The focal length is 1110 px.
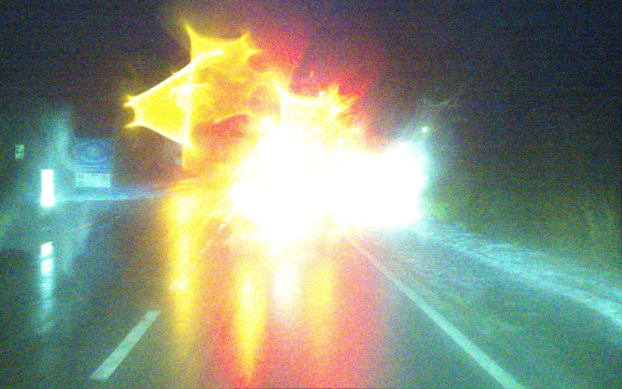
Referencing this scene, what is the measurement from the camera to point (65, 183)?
102 feet

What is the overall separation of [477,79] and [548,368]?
1223 inches

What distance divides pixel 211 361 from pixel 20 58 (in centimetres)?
2980

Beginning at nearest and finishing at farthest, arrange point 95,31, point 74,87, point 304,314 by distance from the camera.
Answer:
point 304,314
point 74,87
point 95,31

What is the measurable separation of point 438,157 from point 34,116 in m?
11.4

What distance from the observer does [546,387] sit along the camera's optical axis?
801 centimetres

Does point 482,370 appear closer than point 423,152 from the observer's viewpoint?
Yes

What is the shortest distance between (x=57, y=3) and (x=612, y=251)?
23042mm

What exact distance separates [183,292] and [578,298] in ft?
15.8

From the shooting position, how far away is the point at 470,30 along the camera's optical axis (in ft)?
117

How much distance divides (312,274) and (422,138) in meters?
12.5

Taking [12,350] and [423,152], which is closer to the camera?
[12,350]

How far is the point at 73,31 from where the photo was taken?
37.8 metres

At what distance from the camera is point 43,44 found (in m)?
37.4

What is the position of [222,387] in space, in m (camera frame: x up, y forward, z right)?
(-1.36, 7.71, -0.60)

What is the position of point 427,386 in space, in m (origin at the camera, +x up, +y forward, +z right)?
(-1.39, 7.93, 0.85)

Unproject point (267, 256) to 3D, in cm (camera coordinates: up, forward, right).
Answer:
(-117, 1980, -75)

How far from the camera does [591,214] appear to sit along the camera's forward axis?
743 inches

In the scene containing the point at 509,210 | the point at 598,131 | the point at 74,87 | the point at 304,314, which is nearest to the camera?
the point at 598,131

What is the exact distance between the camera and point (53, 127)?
3098cm

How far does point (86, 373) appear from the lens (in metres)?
8.27

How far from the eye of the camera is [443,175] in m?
31.7

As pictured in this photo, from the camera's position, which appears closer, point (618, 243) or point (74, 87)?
point (618, 243)
